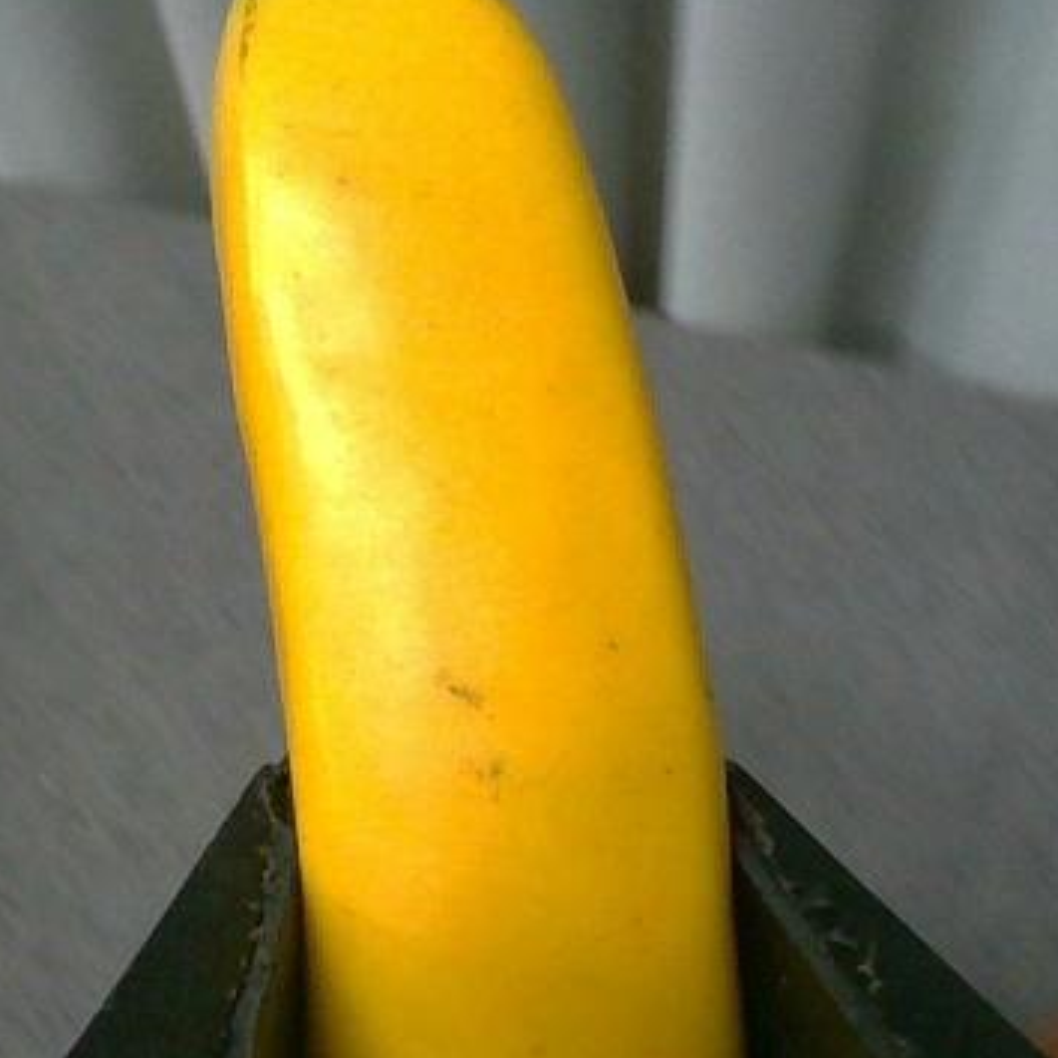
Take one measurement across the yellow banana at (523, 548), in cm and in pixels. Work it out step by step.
Physical size ≈ 3.0 cm
Opposite edges: (268, 570), (676, 535)
Size in pixels = sqrt((676 - 268)^2 + (570 - 535)^2) = 409 px
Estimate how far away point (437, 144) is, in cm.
9.0
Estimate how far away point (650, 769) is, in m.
0.078
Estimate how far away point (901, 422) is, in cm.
39.5
